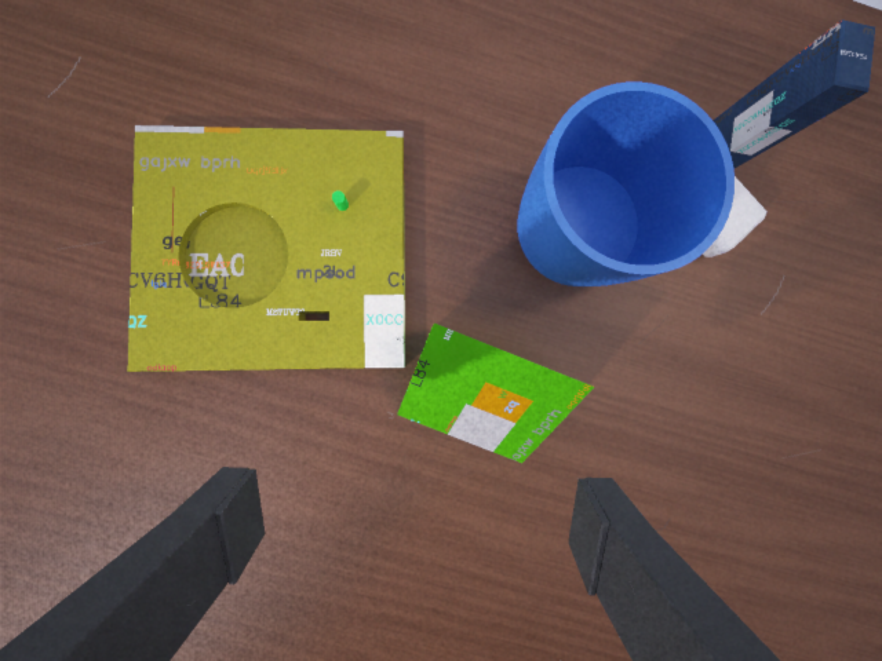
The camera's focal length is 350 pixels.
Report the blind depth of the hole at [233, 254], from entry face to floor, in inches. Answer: 0.2 in
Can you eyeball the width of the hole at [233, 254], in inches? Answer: 2.0 in
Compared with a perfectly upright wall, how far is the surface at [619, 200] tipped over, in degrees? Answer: 90°
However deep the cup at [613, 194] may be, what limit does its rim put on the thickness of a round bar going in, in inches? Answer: 2.7 in
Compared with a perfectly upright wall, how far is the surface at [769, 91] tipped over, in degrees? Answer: 0°
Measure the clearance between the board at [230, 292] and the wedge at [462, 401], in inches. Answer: 0.2 in
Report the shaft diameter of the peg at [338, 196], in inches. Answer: 0.2 in
